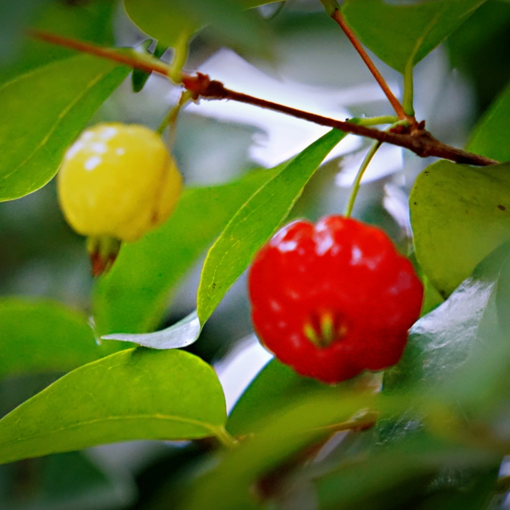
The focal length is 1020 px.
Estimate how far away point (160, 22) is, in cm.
14.2
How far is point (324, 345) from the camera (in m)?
0.148
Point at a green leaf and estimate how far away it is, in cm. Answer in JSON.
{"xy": [106, 408], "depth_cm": 16.7}
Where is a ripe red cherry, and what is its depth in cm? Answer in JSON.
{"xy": [334, 298], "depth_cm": 14.7}
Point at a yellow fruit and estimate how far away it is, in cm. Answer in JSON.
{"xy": [117, 182], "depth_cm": 14.7}
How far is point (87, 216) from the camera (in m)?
0.148
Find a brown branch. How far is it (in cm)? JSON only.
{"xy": [217, 90], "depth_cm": 15.3}
